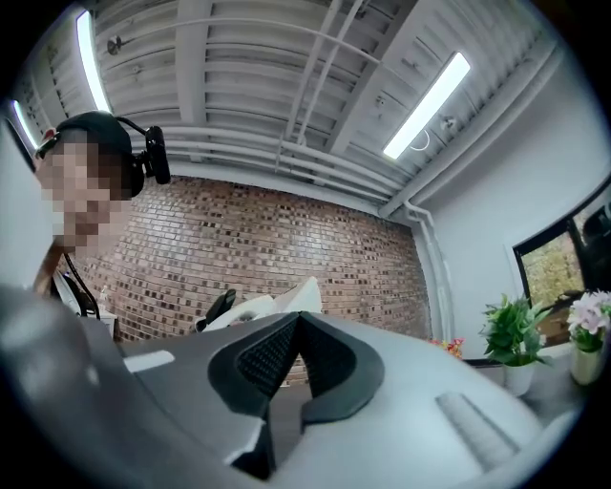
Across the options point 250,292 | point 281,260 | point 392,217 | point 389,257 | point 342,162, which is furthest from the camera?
point 392,217

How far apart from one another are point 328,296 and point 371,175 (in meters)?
1.56

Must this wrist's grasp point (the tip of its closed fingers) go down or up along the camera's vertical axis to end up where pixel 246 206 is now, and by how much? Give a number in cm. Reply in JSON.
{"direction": "up", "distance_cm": 44.3}

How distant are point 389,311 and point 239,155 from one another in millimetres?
2717

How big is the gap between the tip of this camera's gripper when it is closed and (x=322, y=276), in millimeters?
1374

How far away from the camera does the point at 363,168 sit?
5.262 ft

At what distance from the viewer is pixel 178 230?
115.7 centimetres

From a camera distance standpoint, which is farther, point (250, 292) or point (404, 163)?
point (404, 163)

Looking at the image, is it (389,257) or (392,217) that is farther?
(392,217)

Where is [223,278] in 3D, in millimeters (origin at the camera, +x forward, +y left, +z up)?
(1140, 705, -316)

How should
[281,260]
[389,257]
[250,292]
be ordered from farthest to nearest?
1. [389,257]
2. [281,260]
3. [250,292]

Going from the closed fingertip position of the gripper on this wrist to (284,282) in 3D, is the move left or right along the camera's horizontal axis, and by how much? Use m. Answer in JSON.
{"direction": "left", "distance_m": 0.187}

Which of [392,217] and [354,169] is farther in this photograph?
[392,217]

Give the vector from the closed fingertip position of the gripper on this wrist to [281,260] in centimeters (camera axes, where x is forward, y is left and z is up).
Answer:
(127.1, 22.4, -12.4)

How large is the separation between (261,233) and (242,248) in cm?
24.9

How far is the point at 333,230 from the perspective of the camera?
5.695 feet

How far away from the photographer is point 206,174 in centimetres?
153.4

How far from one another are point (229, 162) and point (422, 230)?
120.14 inches

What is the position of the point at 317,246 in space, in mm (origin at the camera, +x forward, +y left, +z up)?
(1570, -135, -53)

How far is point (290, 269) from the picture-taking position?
1.37 m

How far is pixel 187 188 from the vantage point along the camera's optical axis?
136.9 centimetres

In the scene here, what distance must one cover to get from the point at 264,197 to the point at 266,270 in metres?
0.88

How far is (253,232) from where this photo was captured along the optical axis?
141.0 cm

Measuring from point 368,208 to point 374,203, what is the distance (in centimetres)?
23.9

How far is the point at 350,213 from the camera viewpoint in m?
1.98

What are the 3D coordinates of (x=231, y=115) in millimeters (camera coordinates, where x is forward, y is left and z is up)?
(1333, 913, 1577)

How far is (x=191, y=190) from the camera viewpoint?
137.8 cm
